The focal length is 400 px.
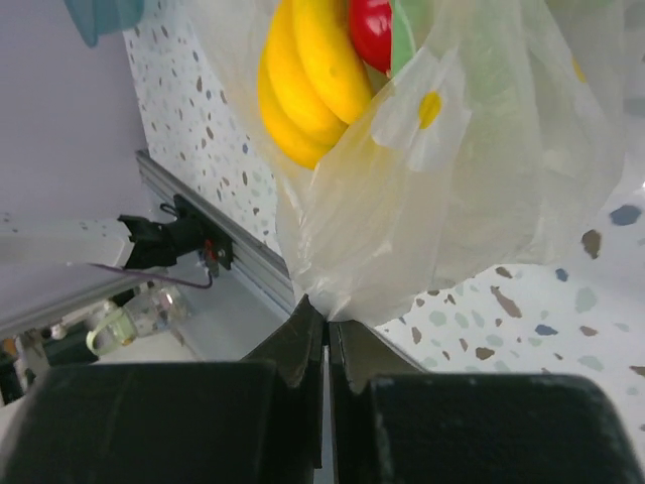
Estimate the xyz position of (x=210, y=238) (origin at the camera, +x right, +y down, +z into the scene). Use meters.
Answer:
(-0.212, -0.017, 0.698)

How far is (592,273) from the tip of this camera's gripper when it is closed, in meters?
0.20

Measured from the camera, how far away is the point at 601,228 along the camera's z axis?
0.792 ft

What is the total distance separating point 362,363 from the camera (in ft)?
0.27

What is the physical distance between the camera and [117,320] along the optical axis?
0.94 meters

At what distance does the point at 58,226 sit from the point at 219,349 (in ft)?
1.64

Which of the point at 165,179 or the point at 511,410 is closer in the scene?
the point at 511,410

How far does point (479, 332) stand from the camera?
343 millimetres

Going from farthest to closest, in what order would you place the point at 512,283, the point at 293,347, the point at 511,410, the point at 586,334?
the point at 512,283
the point at 586,334
the point at 293,347
the point at 511,410

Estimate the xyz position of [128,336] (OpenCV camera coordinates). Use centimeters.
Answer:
(-48.5, 21.2, 94.5)

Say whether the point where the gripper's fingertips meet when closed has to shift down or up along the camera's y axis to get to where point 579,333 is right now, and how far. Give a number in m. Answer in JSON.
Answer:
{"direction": "down", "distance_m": 0.042}

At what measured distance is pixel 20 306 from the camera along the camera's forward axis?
2.855 ft

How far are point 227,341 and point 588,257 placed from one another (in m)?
0.76

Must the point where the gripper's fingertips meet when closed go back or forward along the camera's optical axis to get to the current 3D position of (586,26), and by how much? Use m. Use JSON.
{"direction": "forward", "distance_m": 0.060}

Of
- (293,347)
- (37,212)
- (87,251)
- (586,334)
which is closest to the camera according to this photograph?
(293,347)

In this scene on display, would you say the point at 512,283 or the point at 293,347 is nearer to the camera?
the point at 293,347

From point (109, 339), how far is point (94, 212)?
1.006ft

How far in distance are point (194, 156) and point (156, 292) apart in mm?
464

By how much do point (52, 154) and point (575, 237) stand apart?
0.88 meters

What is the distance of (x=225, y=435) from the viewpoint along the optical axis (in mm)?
31

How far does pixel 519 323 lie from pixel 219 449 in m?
0.32

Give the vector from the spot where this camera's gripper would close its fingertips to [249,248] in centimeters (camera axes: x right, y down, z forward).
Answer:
(-12.4, -1.7, 46.8)

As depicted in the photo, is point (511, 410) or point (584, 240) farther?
point (584, 240)

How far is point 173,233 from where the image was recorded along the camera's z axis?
26.74 inches

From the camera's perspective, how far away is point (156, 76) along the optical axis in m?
0.65

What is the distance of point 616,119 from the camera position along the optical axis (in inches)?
8.40

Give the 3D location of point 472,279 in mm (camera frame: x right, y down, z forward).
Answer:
(117, 26, 328)
